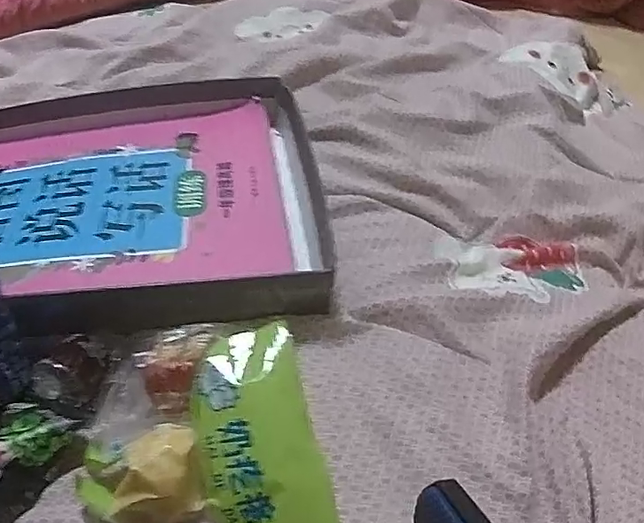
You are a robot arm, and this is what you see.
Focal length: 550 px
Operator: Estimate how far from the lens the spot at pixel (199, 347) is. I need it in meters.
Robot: Maybe 0.20 meters.
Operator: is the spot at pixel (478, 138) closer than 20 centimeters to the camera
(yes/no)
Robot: No
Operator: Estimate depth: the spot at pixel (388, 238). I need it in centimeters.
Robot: Around 30 centimeters.
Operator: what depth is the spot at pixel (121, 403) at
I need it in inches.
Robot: Approximately 8 inches.
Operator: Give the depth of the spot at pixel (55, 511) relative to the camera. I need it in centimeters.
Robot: Around 17 centimeters.
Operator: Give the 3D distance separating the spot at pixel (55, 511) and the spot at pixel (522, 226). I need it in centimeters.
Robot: Straight line: 29 centimeters.
